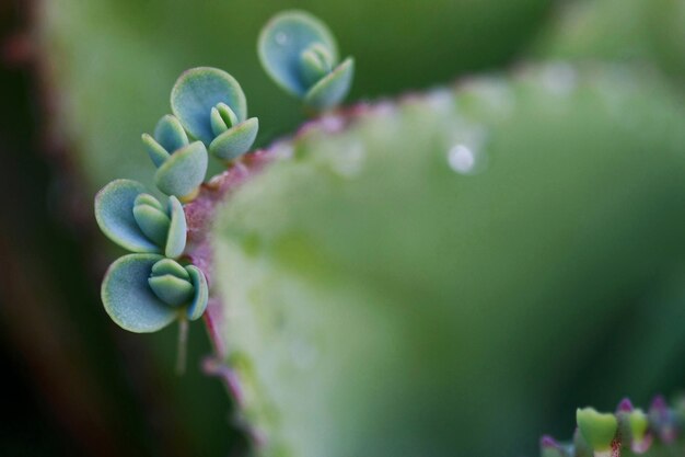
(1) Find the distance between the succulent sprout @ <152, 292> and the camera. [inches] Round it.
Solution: 4 inches
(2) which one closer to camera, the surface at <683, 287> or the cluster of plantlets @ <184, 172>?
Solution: the cluster of plantlets @ <184, 172>
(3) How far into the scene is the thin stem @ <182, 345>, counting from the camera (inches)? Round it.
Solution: 4 inches
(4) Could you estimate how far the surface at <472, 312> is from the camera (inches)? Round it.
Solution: 5 inches
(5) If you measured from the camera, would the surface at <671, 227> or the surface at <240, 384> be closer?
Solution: the surface at <240, 384>
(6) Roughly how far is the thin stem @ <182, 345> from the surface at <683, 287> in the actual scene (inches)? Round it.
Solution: 2 inches
